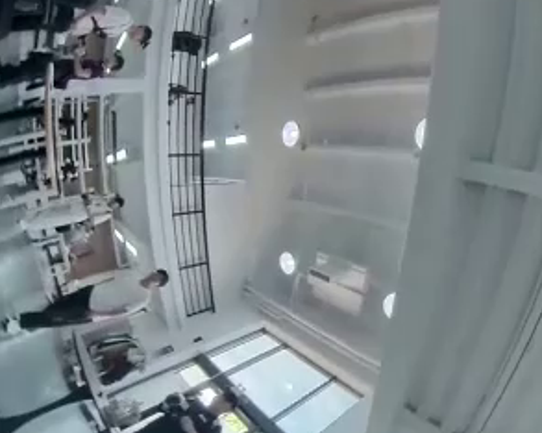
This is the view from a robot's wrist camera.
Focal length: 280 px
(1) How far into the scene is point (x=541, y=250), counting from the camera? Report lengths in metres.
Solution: approx. 1.093 m
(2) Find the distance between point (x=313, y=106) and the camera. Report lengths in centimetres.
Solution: approx. 712.9 cm
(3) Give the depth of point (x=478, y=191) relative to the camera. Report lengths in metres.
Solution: approx. 1.397 m
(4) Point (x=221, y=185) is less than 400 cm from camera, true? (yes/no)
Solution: no
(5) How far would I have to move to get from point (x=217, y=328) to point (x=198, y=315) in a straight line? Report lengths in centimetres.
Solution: approx. 73.3 cm
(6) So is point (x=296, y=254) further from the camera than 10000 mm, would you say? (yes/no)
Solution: no
